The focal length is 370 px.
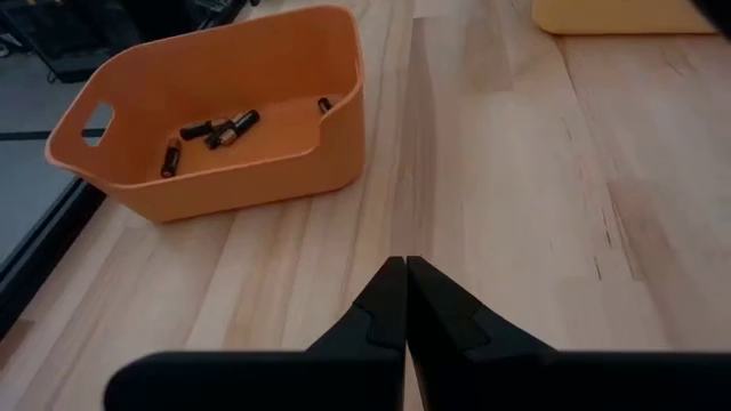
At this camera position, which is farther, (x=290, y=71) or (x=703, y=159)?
(x=290, y=71)

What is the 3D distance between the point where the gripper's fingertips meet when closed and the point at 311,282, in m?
0.130

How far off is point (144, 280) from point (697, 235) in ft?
1.125

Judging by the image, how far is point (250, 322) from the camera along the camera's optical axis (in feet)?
0.715

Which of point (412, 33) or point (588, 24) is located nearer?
point (588, 24)

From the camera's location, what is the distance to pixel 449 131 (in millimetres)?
293

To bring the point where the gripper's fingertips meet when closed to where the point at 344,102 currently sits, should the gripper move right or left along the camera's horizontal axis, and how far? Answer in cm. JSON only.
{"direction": "left", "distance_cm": 2.4}

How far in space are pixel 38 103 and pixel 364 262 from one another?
9.796 ft

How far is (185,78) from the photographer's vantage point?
1.066 ft

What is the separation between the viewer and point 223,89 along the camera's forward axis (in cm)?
33.4

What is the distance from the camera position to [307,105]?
1.119 feet

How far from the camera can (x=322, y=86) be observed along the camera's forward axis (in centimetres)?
33.8

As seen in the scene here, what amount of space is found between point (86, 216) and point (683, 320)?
0.401 m

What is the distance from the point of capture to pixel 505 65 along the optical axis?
1.101ft

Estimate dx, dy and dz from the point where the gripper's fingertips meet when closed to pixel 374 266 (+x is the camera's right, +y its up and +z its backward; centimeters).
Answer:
(-0.7, -1.6, -11.9)

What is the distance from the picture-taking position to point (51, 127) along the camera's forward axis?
208.0 centimetres

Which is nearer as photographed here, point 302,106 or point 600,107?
point 600,107

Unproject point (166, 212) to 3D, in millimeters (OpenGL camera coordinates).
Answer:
(-144, -3, -262)

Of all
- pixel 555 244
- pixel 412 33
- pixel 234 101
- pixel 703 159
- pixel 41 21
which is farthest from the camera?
pixel 41 21

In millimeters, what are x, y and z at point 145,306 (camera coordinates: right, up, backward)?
(-144, -63, -237)

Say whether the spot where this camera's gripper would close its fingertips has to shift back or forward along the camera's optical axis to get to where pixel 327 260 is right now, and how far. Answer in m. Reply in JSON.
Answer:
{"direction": "forward", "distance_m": 0.127}

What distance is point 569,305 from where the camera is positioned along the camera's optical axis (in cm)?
19.5

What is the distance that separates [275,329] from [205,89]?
0.769ft

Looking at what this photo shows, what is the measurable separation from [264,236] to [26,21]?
2.913 m

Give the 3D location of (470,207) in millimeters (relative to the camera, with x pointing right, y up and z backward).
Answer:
(67, 1, -245)

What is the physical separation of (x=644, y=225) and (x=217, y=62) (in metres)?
0.340

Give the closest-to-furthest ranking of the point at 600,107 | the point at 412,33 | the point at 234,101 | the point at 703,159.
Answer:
1. the point at 703,159
2. the point at 600,107
3. the point at 234,101
4. the point at 412,33
